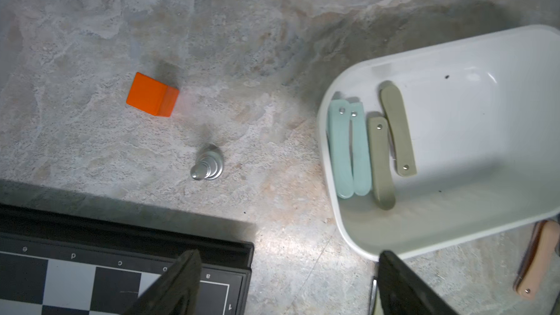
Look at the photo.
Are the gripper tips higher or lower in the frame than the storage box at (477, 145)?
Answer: lower
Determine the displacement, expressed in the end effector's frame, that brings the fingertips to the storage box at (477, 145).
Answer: right 228 mm, down 29 mm and forward 159 mm
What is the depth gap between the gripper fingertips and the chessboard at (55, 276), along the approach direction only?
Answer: around 52 mm
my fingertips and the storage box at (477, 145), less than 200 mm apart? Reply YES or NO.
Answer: NO
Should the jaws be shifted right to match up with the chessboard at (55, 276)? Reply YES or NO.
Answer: NO
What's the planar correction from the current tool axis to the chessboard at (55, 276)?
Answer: left 202 mm and down 92 mm
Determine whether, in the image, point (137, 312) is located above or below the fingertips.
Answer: below
